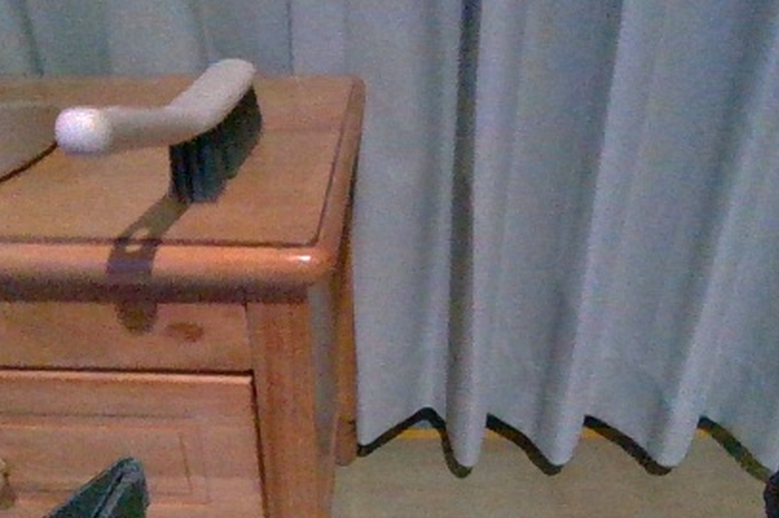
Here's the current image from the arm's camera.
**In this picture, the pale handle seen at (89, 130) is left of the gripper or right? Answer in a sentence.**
The pale handle seen at (89, 130) is positioned to the gripper's left.

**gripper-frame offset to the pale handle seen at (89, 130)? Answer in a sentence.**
In the end effector's own frame, reaching the pale handle seen at (89, 130) takes a move of 147 millimeters left, 31 millimeters down and 271 millimeters forward.

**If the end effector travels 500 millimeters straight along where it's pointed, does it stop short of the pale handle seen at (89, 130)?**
No

